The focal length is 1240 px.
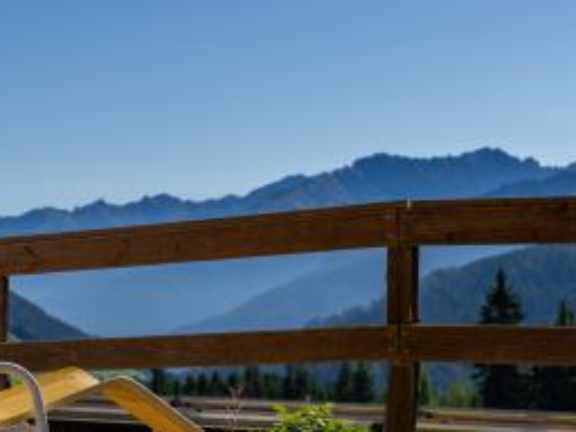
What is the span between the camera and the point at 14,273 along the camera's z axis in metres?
5.75

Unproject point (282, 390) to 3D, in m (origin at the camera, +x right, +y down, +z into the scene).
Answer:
(-0.16, 4.85, 34.33)

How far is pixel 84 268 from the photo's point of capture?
17.8 feet

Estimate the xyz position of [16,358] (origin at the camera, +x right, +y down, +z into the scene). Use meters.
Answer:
(-1.25, 0.66, 5.74)

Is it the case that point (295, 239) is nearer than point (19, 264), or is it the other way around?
point (295, 239)

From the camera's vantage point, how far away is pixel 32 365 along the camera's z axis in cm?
574

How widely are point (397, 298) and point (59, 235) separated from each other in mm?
1656

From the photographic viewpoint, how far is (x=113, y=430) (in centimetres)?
853

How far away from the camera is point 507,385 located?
4461cm

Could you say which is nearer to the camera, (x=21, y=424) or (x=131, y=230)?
(x=21, y=424)

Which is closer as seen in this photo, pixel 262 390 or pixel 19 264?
pixel 19 264

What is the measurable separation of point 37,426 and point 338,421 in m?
2.48

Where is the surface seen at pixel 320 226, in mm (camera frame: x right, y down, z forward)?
(128, 41, 4854)

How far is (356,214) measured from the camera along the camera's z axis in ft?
15.9

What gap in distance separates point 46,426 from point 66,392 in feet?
0.58

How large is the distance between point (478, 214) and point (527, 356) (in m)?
0.58

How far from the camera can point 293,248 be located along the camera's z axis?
480cm

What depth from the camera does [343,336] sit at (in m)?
4.83

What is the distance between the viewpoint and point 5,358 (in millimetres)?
5705

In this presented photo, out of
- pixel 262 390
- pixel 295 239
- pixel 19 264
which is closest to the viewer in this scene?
pixel 295 239

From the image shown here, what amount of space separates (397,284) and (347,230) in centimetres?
28

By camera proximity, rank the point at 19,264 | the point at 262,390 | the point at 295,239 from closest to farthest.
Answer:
the point at 295,239
the point at 19,264
the point at 262,390

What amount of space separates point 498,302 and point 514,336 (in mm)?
48057
